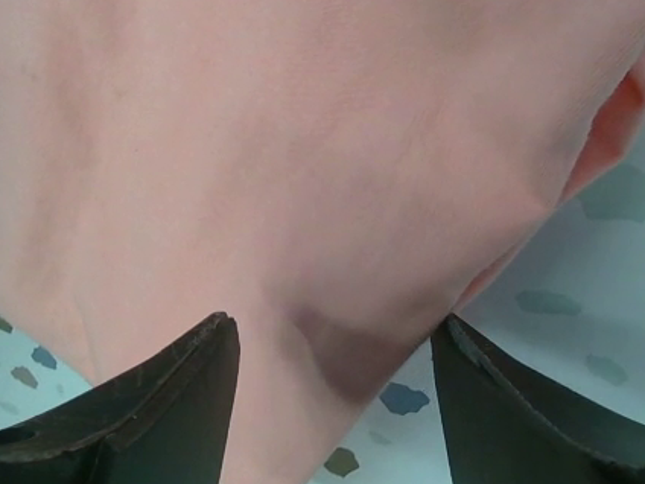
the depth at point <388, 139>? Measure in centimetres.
Somewhere near 13.1 centimeters.
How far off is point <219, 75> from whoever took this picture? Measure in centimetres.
Maybe 15.8 centimeters.
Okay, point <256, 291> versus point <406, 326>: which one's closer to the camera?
Going with point <406, 326>.
